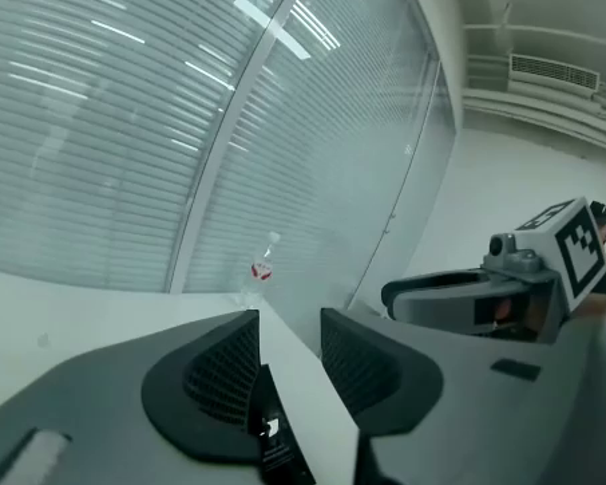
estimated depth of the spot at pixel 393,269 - 1644 millimetres.
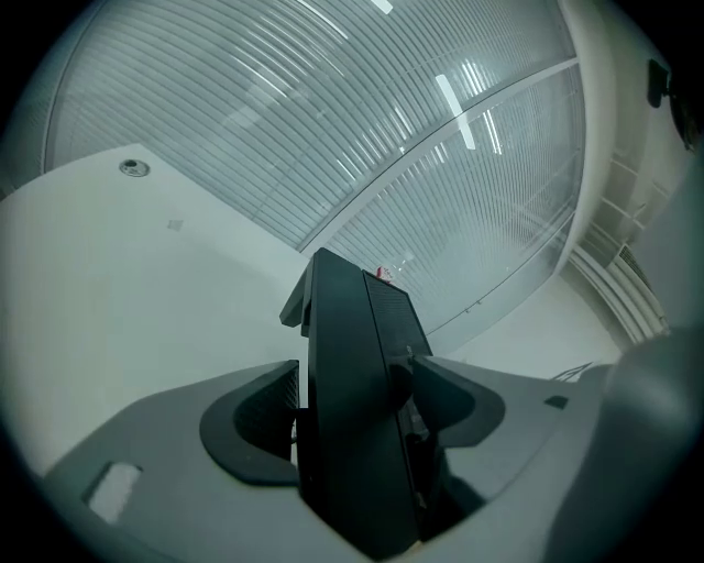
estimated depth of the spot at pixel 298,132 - 271 millimetres.
